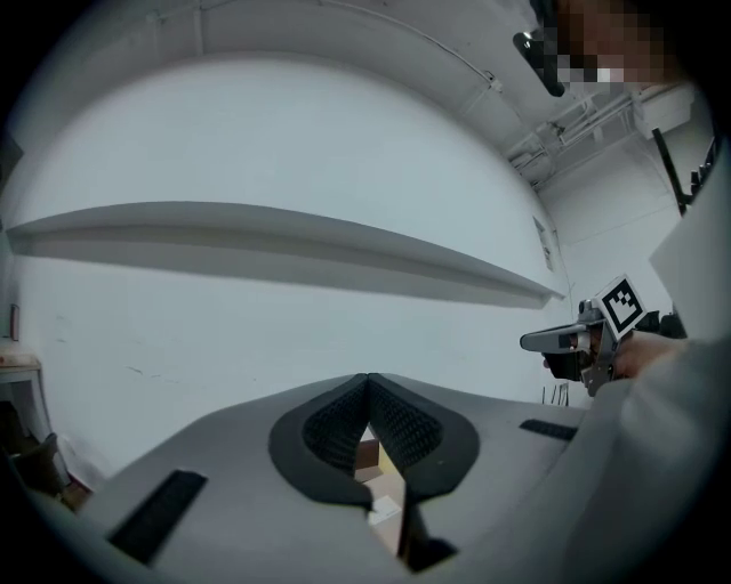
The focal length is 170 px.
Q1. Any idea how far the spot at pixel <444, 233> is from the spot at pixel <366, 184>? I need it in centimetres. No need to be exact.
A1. 33

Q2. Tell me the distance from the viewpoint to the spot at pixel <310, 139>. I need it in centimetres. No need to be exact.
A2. 45

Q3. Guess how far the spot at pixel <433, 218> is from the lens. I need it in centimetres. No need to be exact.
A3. 57

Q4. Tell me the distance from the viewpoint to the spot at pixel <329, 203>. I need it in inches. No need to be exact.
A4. 17

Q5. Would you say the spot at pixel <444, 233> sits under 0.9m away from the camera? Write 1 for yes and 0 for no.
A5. 1

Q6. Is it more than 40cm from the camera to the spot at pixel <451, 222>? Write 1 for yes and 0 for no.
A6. 1

